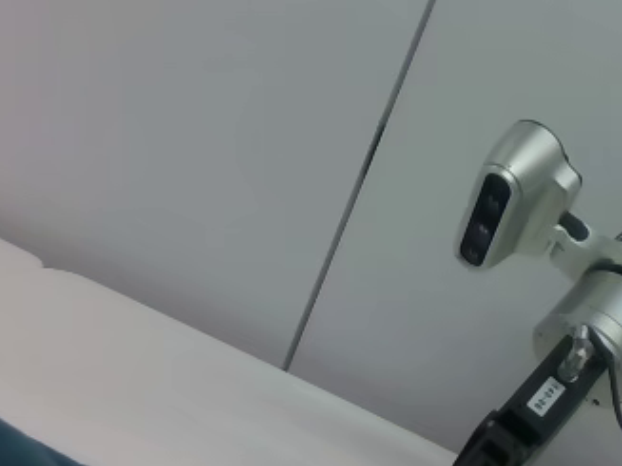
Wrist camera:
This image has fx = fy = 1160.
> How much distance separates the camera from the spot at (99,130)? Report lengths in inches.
About 38.2 inches from the camera.
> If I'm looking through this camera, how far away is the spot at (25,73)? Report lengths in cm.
That's 98.5 centimeters.
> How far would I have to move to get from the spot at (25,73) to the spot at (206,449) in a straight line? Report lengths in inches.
Around 16.9 inches, point to point.
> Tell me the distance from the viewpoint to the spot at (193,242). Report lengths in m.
0.953 meters or so.
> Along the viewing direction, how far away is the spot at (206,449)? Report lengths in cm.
69.5 centimeters from the camera.
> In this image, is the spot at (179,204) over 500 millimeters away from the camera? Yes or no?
yes
